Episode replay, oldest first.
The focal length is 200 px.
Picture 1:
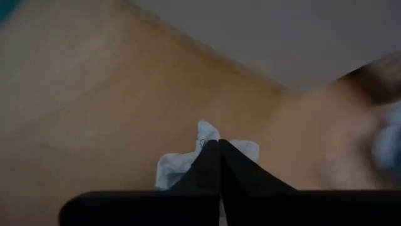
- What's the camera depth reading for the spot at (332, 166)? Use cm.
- 14.4 cm
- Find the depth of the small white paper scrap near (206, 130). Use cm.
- 12.4 cm
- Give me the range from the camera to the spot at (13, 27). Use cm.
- 11.3 cm
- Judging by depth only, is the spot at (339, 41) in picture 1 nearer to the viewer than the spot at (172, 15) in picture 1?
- Yes
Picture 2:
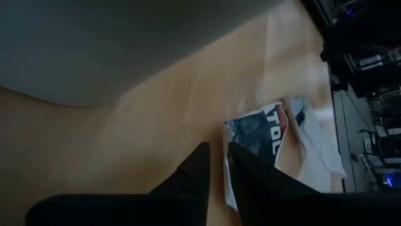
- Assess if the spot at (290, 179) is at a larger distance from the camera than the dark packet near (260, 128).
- No
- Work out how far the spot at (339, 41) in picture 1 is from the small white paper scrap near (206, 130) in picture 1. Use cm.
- 9.3 cm
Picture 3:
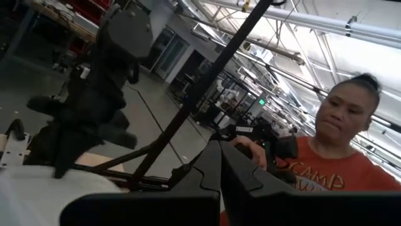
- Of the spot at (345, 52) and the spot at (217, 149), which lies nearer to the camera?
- The spot at (217, 149)
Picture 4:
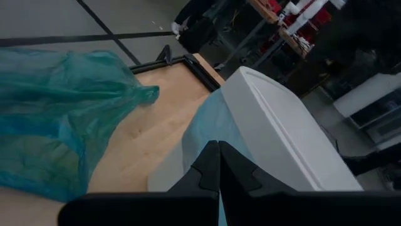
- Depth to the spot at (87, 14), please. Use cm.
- 199.6 cm
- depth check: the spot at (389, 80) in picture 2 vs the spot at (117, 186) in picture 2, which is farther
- The spot at (389, 80) in picture 2
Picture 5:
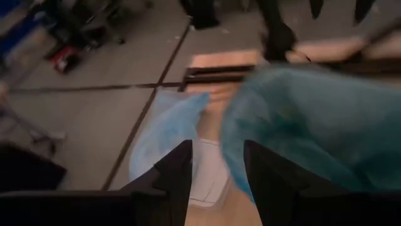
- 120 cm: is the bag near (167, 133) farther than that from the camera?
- No
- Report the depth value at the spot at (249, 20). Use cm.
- 246.1 cm
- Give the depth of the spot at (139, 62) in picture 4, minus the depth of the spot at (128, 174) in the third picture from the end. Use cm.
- 110.0 cm
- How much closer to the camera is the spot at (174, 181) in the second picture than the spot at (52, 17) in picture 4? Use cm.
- 163.1 cm
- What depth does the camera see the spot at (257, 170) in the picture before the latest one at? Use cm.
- 7.1 cm
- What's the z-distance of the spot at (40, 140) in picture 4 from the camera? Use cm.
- 32.0 cm
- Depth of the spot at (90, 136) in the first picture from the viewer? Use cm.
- 10.4 cm
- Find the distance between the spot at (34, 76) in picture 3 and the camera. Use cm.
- 269.1 cm
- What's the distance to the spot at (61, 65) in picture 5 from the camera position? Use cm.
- 325.3 cm
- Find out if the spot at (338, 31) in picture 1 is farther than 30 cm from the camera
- No
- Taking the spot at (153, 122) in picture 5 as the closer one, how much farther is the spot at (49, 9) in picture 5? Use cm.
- 243.6 cm
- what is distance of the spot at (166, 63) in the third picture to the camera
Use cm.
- 564.2 cm
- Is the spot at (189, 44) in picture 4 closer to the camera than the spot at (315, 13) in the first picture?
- No
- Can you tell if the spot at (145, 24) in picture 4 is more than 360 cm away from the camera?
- No
